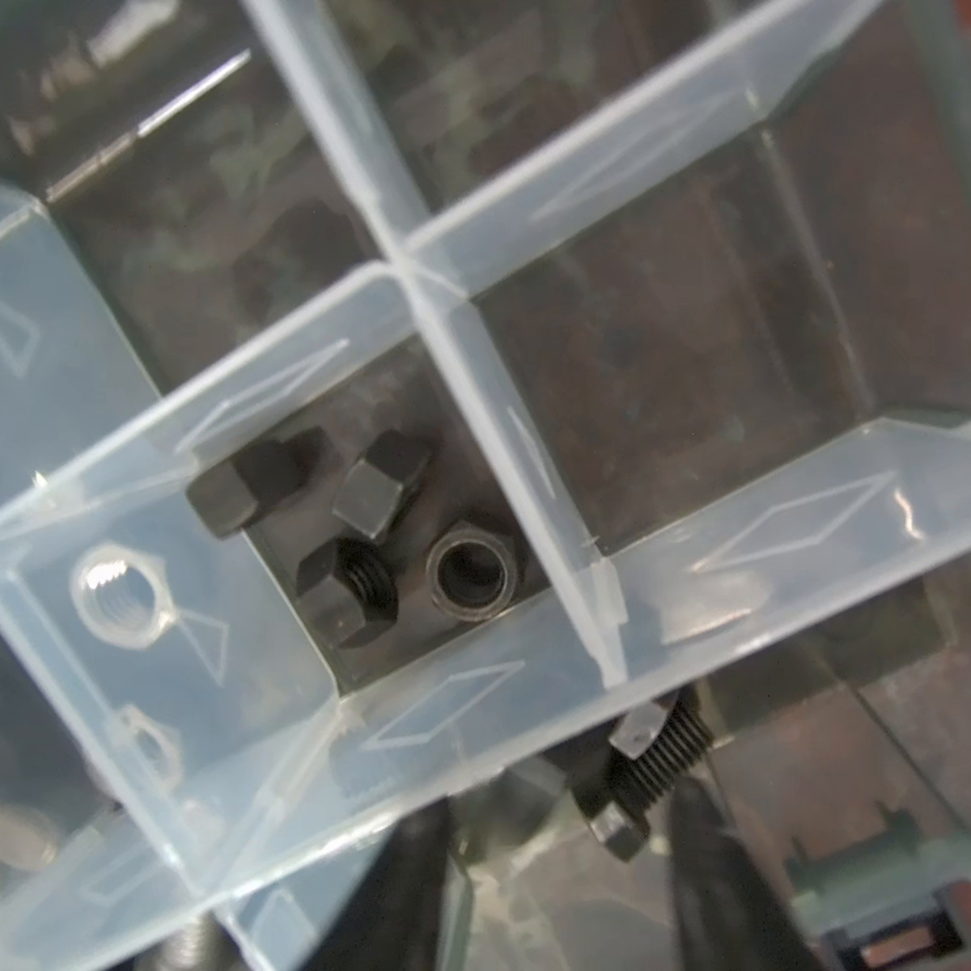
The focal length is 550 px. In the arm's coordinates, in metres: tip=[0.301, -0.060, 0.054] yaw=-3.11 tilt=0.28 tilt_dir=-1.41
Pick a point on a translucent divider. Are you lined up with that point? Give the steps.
Translucent divider: pixel (468, 722)
Spot straight below the gripper: (566, 666)
Offset right in the image ≈ -0.016 m
Offset up in the image ≈ 0.013 m (measured parallel to the ground, though from here the point appears below the landing spot)
Image right, in the arm's axes = (cos(yaw), sin(yaw)) = (cos(-3.11), sin(-3.11)) = (-1.000, -0.032)
Image up, in the arm's axes = (-sin(yaw), cos(yaw)) = (0.032, -1.000)
Move = offset right × image right + offset up × image up = -0.016 × (-1.000, -0.032) + 0.013 × (0.032, -1.000) = (0.016, -0.012) m
Goal = tip + move = (0.301, -0.060) + (0.016, -0.012) = (0.317, -0.072) m
Length of the move = √(0.016² + (-0.012)²) = 0.02000 m
Lined up (within 0.02 m)? 0.02000 ≥ 0.02, so no
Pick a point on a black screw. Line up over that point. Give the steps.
Black screw: pixel (642, 769)
Spot straight below the gripper: (566, 666)
Offset right in the image ≈ 0.018 m
Offset up in the image ≈ -0.016 m
Image right, in the arm's axes = (cos(yaw), sin(yaw)) = (cos(-3.11), sin(-3.11)) = (-1.000, -0.032)
Image up, in the arm's axes = (-sin(yaw), cos(yaw)) = (0.032, -1.000)
Move = offset right × image right + offset up × image up = 0.018 × (-1.000, -0.032) + (-0.016) × (0.032, -1.000) = (-0.019, 0.015) m
Goal = tip + move = (0.301, -0.060) + (-0.019, 0.015) = (0.282, -0.045) m
Length of the move = √((-0.019)² + 0.015²) = 0.024 m
Lined up before moving (within 0.02 m)? 0.024 ≥ 0.02, so no
